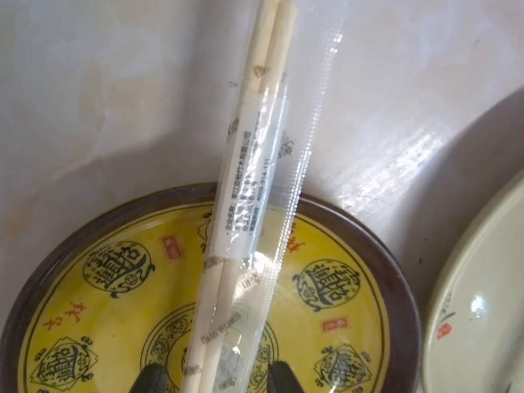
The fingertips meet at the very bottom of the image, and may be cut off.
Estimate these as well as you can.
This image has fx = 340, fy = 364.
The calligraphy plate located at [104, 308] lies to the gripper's left.
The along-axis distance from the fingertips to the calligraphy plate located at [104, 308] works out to 30 millimetres.
